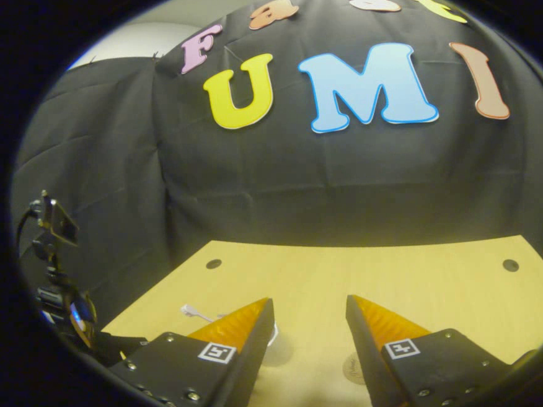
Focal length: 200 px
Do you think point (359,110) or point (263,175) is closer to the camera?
point (359,110)

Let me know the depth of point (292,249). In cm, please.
59.5 centimetres

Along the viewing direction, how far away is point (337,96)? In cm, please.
47.7 centimetres

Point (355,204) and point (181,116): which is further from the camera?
point (181,116)

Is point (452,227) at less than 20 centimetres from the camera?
nope

